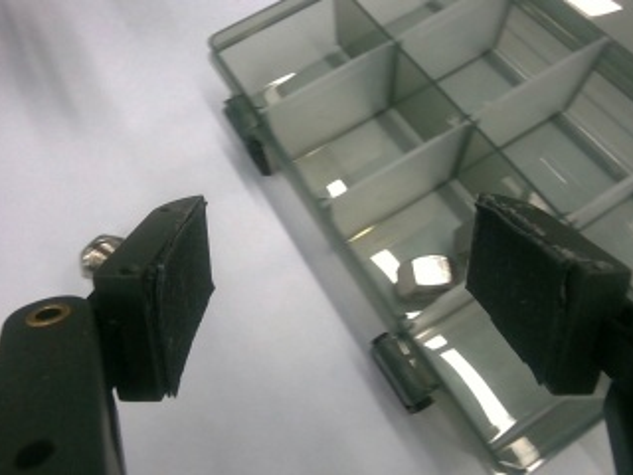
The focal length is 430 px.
Range to the shiny steel hex nut at (426, 274)?
16.0 cm
Compute the depth of the spot at pixel (378, 32) in camera coordinates.
18.1 cm
From where this photo was taken, how far away is the spot at pixel (70, 390)?
5.4 cm
How far away from the viewer does the spot at pixel (347, 301) sit?
17.6 cm
I need to know which of the spot at pixel (58, 189) and the spot at pixel (38, 50) is farther from the camera.
The spot at pixel (38, 50)
The spot at pixel (331, 428) is how far from the camera?
15.8 cm
If I'm looking through this camera, how far away is the spot at pixel (268, 121)?
16.9 cm
Measure the straight-line distance from the spot at pixel (331, 428) to the shiny steel hex nut at (426, 274).
6.7 cm
